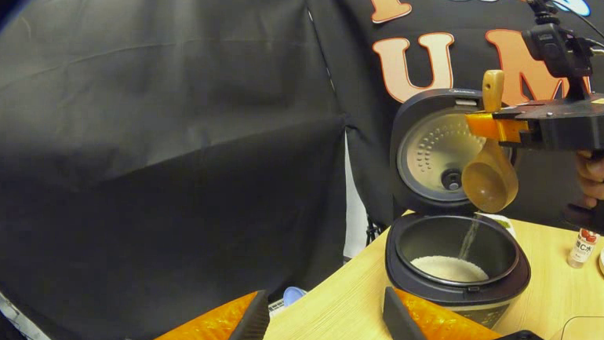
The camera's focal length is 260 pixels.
As for the point at 178,157 and the point at 444,268, the farther away is the point at 178,157.
The point at 357,301 is at a depth of 410 mm.
Weighing the point at 209,318 against the point at 182,273 for camera distance, the nearer is the point at 209,318.
Seen from the camera, the point at 165,270 lies at a depth of 600 mm.
